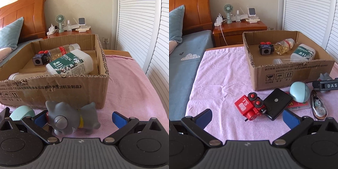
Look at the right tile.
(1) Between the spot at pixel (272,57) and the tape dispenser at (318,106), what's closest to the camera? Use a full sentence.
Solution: Looking at the spot at pixel (272,57) and the tape dispenser at (318,106), what sits nearer the lens is the tape dispenser at (318,106).
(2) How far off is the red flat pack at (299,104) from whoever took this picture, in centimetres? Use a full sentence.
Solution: Along the camera's viewing axis, the red flat pack at (299,104) is 23.9 centimetres out.
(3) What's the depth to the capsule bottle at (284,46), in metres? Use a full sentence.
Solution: The range from the camera to the capsule bottle at (284,46) is 0.353 metres.
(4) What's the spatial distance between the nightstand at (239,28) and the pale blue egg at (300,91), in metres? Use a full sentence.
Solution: A straight line from the nightstand at (239,28) to the pale blue egg at (300,91) would be 0.805 metres long.
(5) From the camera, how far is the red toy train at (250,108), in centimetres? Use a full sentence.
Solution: Seen from the camera, the red toy train at (250,108) lies at a depth of 20.9 centimetres.
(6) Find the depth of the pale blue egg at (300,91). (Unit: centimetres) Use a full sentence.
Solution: The distance between the lens and the pale blue egg at (300,91) is 23.6 centimetres.
